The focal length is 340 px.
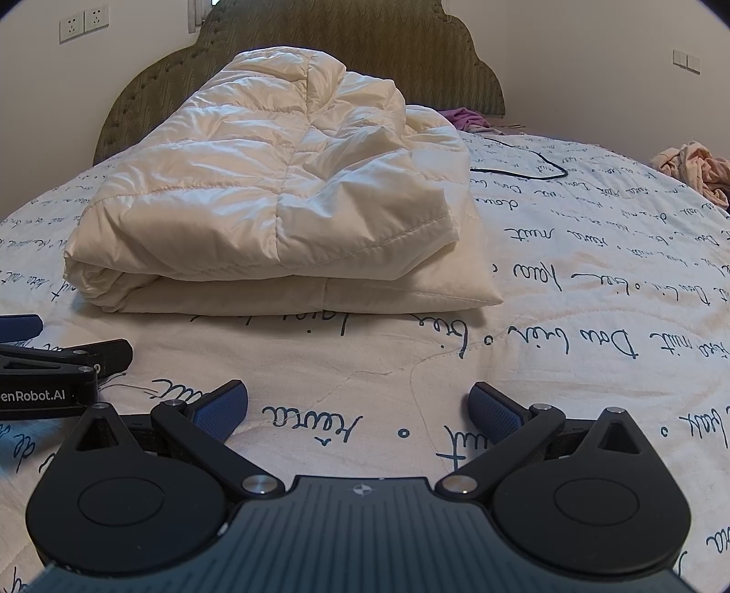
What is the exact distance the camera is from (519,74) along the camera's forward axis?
1526mm

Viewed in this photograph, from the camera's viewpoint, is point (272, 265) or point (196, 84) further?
point (196, 84)

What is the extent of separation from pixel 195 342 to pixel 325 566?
13.7 centimetres

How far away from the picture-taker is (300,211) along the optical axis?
0.13 m

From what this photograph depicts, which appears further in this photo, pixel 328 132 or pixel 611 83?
pixel 611 83

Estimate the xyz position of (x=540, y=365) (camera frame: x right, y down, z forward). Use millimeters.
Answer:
(80, 26, 136)

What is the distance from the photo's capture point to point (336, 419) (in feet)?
0.40

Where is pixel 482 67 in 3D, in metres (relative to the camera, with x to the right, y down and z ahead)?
(0.663, -1.310, 1.441)

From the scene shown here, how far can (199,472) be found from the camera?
2.20 inches

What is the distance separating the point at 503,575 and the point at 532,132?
1.67 meters

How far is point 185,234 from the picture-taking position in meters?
0.13

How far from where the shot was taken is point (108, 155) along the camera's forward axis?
0.74m

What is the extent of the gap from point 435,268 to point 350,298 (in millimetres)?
39

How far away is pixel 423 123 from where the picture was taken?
25.2 centimetres

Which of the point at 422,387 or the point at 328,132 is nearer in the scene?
the point at 422,387

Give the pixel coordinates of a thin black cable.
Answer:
(544, 179)

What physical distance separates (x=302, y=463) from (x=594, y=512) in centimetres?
9.1

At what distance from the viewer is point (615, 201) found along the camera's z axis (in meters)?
0.34
